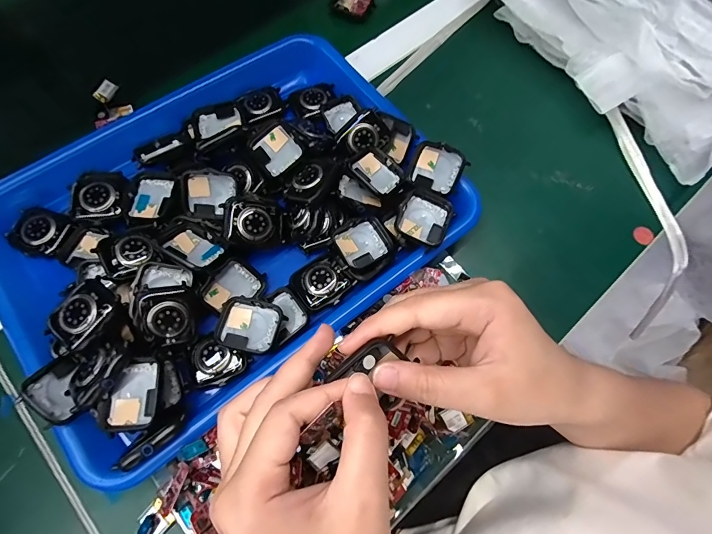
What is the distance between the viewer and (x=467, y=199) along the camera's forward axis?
0.994ft

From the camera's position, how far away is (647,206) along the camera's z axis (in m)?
0.350

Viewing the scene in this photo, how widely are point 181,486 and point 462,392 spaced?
0.592 feet

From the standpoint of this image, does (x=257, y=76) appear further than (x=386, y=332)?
Yes

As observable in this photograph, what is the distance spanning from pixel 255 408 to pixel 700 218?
929 mm

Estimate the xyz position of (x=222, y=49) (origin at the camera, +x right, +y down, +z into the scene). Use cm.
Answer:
(-31.0, -50.6, 90.9)

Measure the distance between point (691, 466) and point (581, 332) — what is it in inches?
21.47

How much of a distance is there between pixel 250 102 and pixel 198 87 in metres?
0.059

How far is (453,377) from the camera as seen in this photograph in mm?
188

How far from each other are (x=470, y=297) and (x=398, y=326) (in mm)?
38

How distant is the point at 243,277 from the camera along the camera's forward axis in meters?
0.290

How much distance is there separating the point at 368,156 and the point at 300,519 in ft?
0.834

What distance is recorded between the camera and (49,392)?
0.784 feet

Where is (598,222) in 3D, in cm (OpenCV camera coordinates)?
(21.7, -4.0, 34.9)

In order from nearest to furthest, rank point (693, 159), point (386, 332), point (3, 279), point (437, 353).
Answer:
point (386, 332) < point (437, 353) < point (3, 279) < point (693, 159)

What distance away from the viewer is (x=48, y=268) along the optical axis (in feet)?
1.006

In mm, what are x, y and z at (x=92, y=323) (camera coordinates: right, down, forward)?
(-164, 35, 243)

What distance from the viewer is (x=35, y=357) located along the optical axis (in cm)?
25.1

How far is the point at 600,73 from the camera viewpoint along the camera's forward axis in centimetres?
36.6

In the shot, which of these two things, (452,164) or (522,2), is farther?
(522,2)

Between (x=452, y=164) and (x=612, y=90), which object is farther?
(x=612, y=90)

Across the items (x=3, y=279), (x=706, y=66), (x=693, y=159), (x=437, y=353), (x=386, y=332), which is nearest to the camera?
(x=386, y=332)

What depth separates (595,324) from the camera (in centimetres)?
69.2
